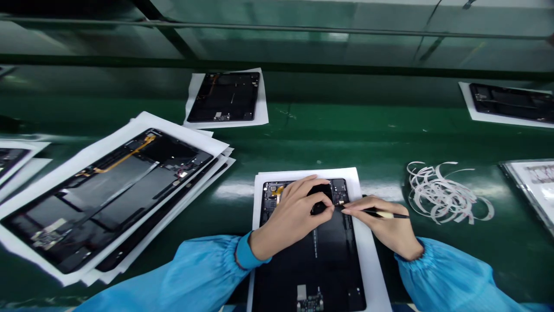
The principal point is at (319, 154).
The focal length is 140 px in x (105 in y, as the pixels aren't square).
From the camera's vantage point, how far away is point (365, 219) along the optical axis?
210mm

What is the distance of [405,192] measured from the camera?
27.5 cm

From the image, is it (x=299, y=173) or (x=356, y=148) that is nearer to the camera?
(x=299, y=173)

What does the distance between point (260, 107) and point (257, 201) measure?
1.009ft

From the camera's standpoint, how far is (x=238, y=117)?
1.138 ft

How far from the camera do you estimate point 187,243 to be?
18.8cm

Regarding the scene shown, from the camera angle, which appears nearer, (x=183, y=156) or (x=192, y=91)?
(x=183, y=156)

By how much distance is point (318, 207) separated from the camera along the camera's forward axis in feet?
0.793

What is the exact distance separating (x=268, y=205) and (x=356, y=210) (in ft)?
0.504

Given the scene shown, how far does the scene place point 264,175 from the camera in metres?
0.264

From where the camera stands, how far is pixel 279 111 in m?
0.360

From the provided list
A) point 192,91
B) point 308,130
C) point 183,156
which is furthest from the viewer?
point 192,91

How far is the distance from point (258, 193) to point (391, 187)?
0.258 m

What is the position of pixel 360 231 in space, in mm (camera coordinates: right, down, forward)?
(69, 172, 229)

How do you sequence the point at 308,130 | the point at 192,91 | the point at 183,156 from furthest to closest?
1. the point at 192,91
2. the point at 308,130
3. the point at 183,156

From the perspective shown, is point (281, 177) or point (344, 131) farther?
point (344, 131)

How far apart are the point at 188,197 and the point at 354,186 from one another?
307 millimetres

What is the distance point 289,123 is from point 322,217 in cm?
28.1

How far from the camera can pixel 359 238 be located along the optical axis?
8.87 inches

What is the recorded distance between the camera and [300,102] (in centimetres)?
38.2

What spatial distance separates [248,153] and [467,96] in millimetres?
645

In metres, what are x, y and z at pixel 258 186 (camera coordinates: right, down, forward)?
(-0.116, 0.079, 0.254)

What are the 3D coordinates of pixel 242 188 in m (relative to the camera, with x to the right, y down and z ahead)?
(-0.152, 0.086, 0.265)
